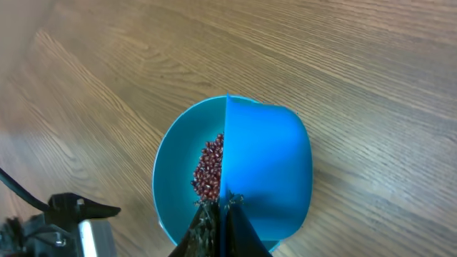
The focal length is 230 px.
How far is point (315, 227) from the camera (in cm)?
27.5
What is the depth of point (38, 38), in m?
0.691
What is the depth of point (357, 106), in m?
0.287
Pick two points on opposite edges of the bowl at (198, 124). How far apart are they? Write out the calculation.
Actual span ≈ 14.3 cm
Opposite edges: (161, 226), (204, 100)
Apparent span = sqrt((204 - 161)^2 + (226 - 100)^2) = 133 px
